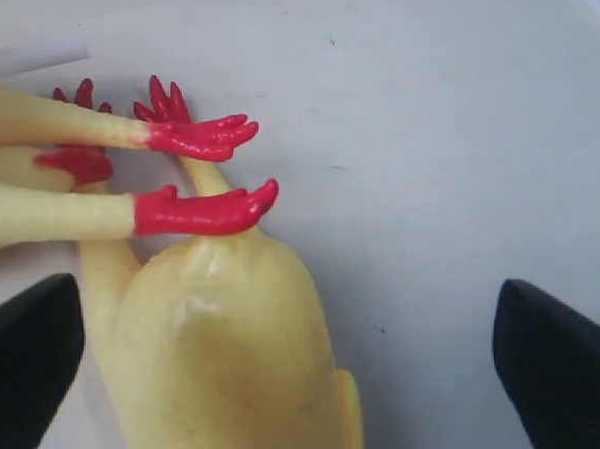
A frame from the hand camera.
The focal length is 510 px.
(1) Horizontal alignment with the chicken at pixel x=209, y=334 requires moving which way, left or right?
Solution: The chicken at pixel x=209, y=334? left.
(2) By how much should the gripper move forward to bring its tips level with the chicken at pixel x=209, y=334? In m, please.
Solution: About 0.037 m.
